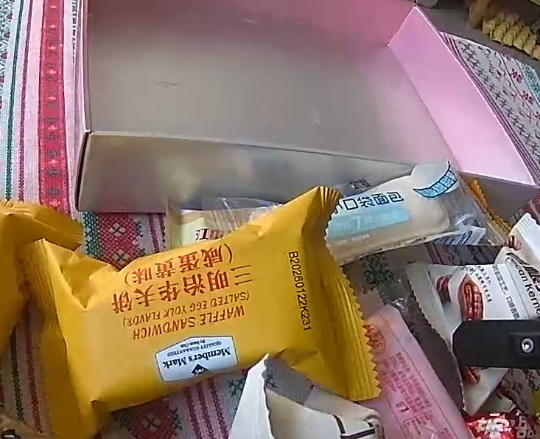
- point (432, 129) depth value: 0.378 m.
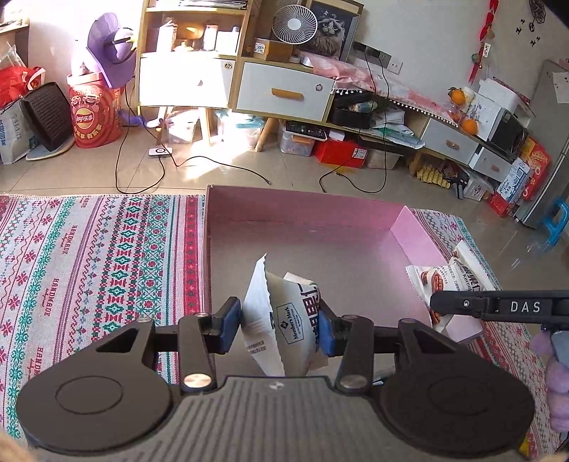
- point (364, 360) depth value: 0.070 m.
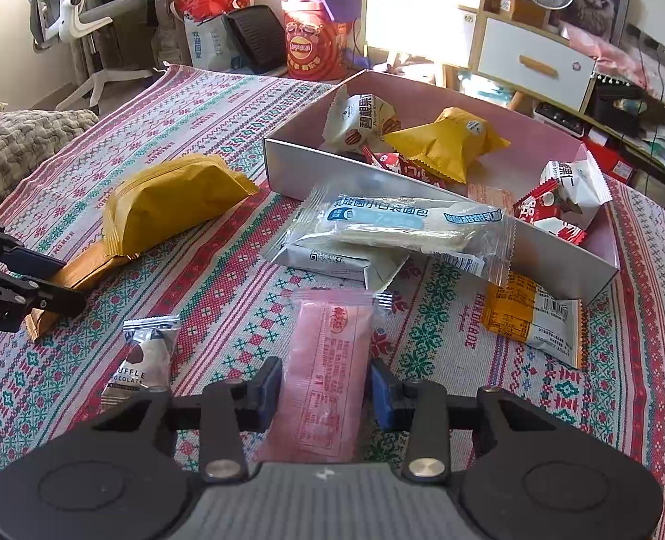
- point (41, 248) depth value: 0.224 m.
